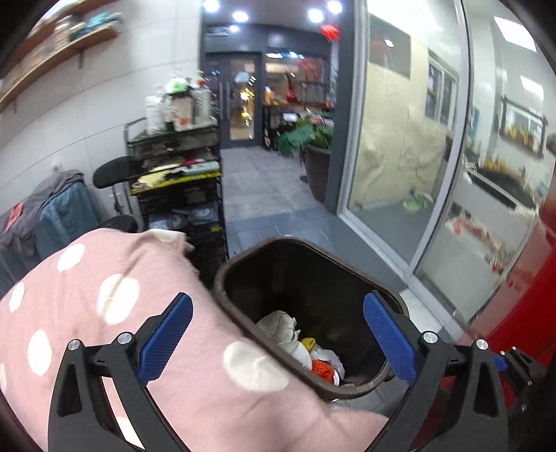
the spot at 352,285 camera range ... 36.5 cm.
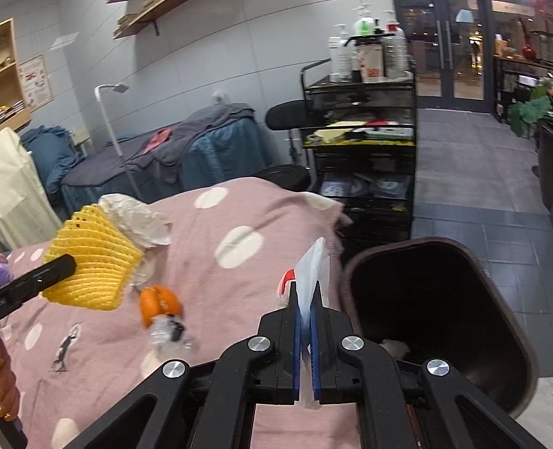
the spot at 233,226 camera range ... 40.8 cm.
